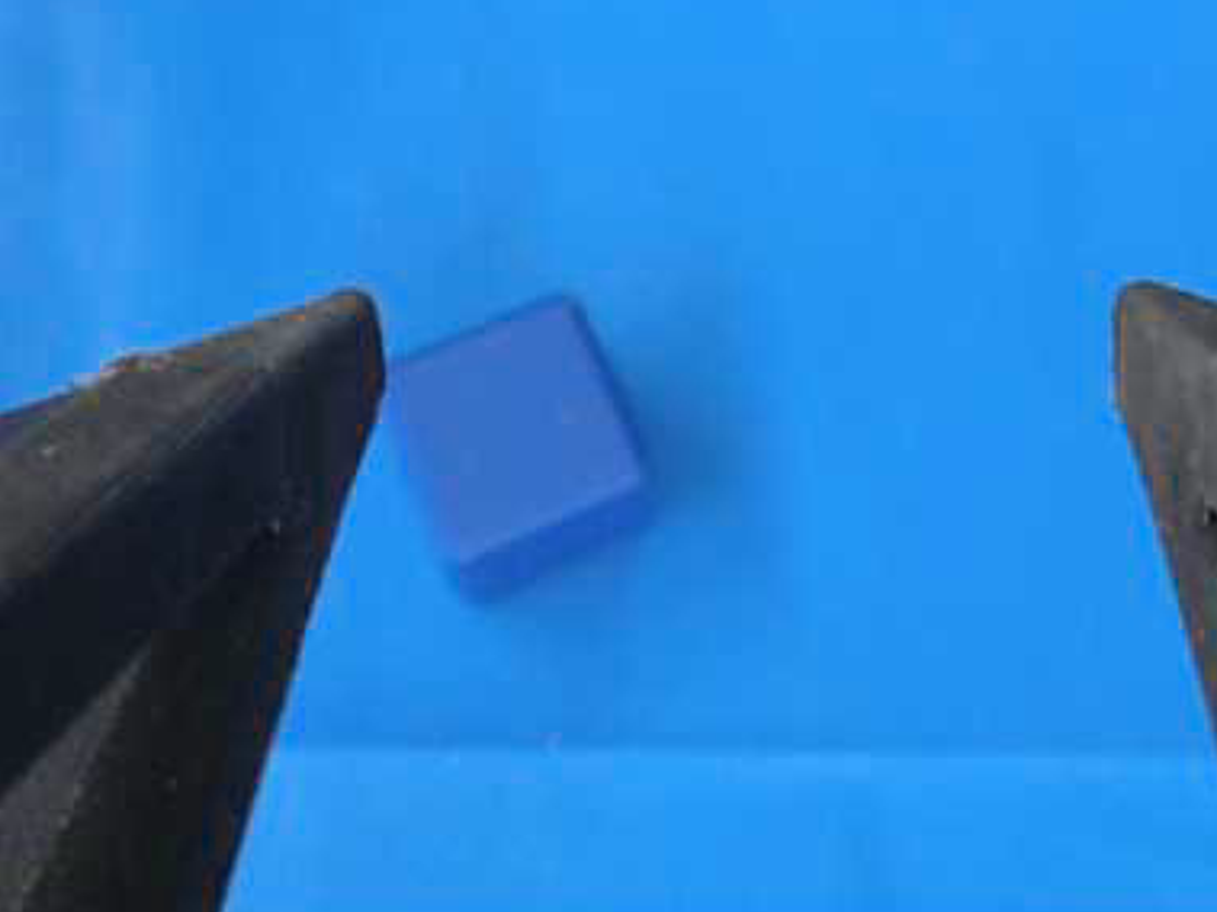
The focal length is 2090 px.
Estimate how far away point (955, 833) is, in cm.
39.3
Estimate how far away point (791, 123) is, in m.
0.437
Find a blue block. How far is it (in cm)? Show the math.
Location: (521, 451)
Endpoints: (474, 333), (563, 557)
Span in pixels = √((563 - 474)² + (557 - 333)²) = 241 px
Real span ≈ 4.5 cm
Depth = focal length · real span / span in pixels = 2090 · 4.5 / 241 = 39.0 cm
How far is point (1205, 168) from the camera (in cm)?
44.1
